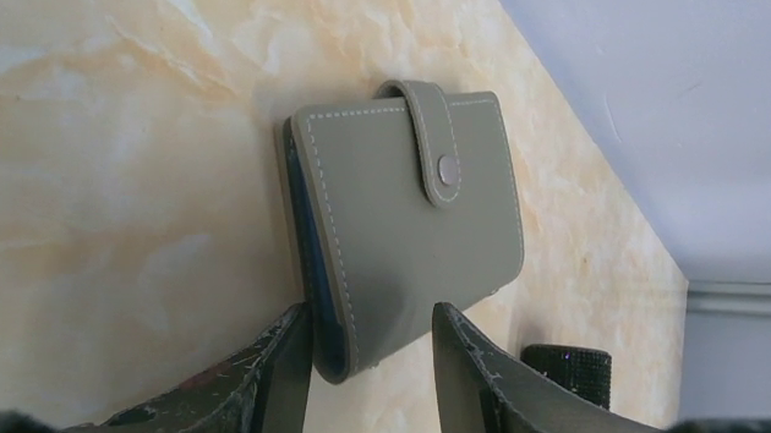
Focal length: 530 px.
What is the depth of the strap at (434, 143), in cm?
18.0
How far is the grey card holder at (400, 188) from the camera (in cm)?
17.3
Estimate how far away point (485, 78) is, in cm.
23.3
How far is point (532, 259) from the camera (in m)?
0.266
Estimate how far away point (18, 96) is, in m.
0.100
